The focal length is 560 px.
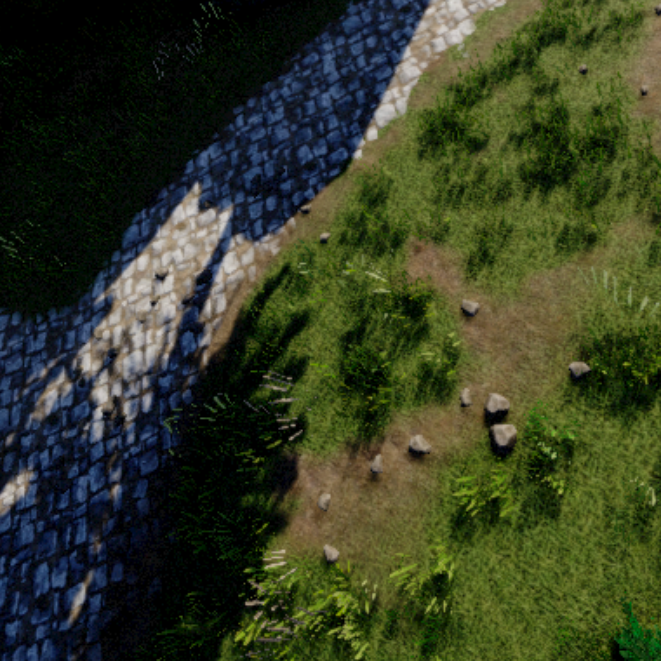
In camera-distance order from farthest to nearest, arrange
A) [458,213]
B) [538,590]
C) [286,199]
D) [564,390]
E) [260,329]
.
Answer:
[286,199], [260,329], [458,213], [564,390], [538,590]

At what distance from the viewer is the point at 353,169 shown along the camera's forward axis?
31.6ft

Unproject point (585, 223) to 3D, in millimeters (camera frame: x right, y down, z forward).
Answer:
(3682, -1555, 7449)

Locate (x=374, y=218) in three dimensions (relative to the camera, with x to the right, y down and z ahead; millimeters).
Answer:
(764, -1915, 9099)

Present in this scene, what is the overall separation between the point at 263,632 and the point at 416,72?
9.08m

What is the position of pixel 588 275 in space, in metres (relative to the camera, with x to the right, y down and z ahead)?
(3.58, -0.77, 7.22)

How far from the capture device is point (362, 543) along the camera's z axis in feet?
25.0

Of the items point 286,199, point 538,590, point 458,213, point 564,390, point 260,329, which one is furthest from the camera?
point 286,199

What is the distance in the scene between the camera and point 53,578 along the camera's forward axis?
9.60 meters

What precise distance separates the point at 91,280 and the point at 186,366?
3.22 m

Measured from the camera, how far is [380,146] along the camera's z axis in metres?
9.53

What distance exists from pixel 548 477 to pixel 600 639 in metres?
1.65

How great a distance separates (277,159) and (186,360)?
13.1 feet

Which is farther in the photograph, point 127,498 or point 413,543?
point 127,498

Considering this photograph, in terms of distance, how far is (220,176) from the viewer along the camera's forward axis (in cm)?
1101

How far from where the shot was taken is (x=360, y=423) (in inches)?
319

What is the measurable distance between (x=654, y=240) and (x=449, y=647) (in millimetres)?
5642

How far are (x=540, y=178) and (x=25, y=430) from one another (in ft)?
31.9

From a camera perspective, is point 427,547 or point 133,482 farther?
point 133,482

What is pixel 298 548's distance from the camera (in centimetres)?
799

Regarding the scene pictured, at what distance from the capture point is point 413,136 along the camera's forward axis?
30.5 feet

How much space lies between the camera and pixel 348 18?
11.0 metres

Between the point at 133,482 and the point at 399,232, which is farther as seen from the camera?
the point at 133,482
